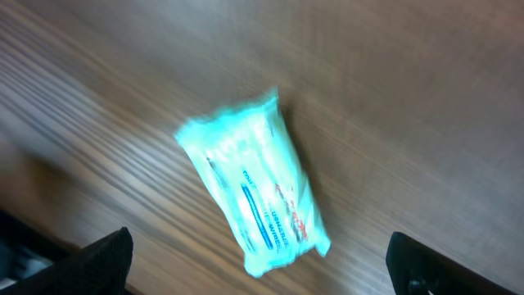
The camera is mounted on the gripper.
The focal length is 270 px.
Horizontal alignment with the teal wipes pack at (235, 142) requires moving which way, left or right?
left

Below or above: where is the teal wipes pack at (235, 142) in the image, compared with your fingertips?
Above.

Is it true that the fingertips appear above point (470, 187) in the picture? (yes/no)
No.

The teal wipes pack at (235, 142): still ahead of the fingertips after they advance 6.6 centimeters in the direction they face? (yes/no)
Yes.

